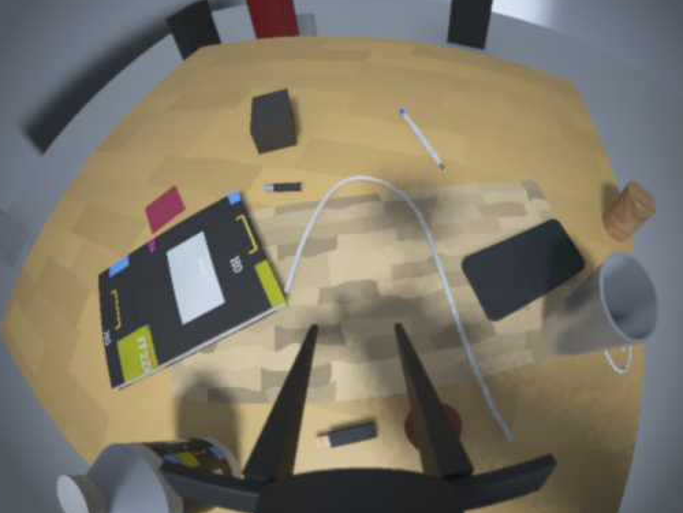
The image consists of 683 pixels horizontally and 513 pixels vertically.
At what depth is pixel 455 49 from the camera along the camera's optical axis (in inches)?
19.13

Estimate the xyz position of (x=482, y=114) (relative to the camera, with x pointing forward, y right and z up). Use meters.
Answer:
(0.375, 0.215, 0.215)

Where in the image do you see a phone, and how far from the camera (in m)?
[522,268], 0.252 m

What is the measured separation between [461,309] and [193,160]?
1.328 ft

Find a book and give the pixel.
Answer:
[185, 292]

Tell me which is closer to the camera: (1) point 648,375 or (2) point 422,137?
(2) point 422,137

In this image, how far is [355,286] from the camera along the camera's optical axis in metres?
0.272

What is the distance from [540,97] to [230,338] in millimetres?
609

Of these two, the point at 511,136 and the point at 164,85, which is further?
the point at 164,85

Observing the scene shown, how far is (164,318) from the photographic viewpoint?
0.261m

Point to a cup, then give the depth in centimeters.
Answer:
[590,313], 14.9 centimeters

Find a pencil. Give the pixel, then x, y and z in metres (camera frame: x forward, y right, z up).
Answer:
(422, 138), at (0.347, 0.104, 0.150)

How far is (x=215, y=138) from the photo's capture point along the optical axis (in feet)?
1.321

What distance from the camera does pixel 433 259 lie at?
0.276 metres

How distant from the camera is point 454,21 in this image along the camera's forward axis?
6.048 ft

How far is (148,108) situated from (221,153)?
1.122ft

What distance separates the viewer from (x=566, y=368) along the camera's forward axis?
209mm

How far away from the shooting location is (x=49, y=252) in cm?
34.8

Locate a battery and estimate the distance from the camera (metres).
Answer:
(283, 188), 0.326 metres

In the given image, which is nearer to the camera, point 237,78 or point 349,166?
point 349,166

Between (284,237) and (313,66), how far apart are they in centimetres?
38.4

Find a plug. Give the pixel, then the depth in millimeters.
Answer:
[347, 435], 204 millimeters

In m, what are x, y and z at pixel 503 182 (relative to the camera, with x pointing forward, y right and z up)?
(0.311, 0.196, 0.088)
